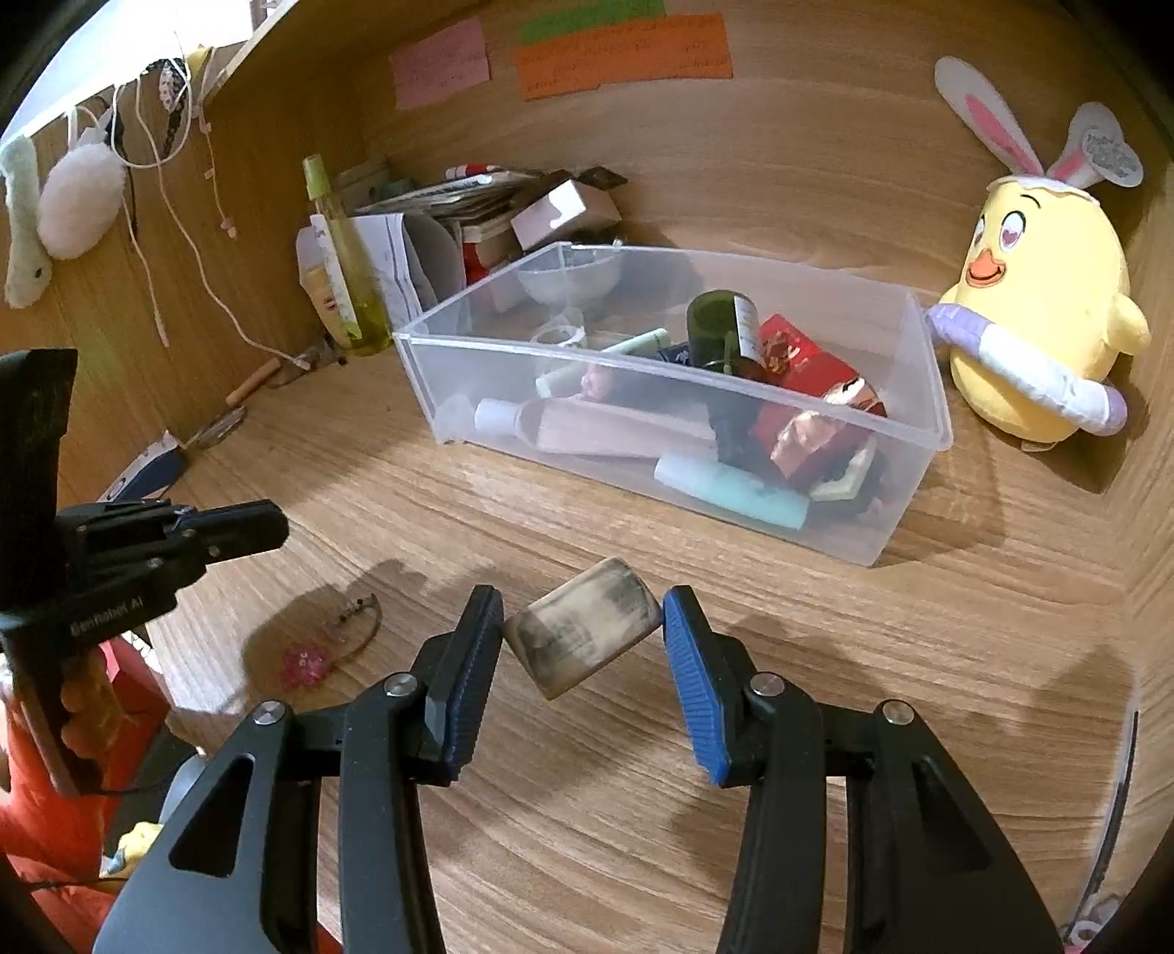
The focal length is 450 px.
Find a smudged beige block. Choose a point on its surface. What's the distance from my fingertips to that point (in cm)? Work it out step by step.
Where the fingertips would meet: pixel (582, 612), depth ≈ 12.9 cm
Smudged beige block: pixel (564, 637), depth ≈ 11.4 cm
Forward = object depth - fingertip depth = 11.4 - 12.9 = -1.5 cm
Right of the fingertips ≈ -0.5 cm
Down from the fingertips ≈ 0.2 cm
Distance = √(forward² + right² + down²) = √((-1.5)² + (-0.5)² + 0.2²) = 1.6 cm
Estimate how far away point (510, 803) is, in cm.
12.2
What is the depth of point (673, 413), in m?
0.168
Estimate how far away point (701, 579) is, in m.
0.178
